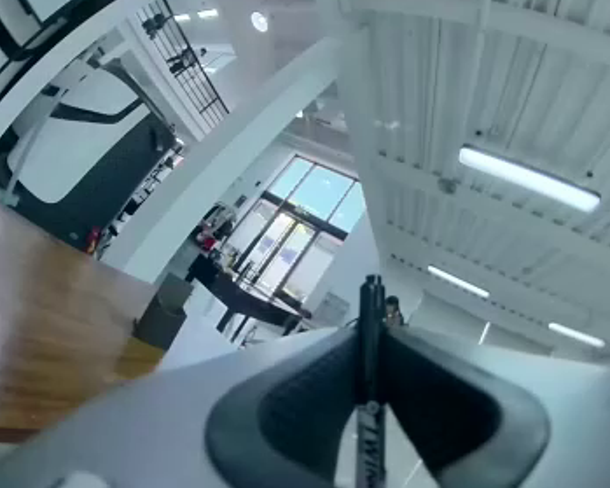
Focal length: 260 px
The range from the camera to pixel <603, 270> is 185.7 cm.
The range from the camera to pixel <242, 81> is 654.3 cm.
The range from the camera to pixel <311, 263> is 616.5 cm.
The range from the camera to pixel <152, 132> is 142.2 cm.
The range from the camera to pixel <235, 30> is 511.1 cm.
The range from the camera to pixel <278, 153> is 761.4 cm.
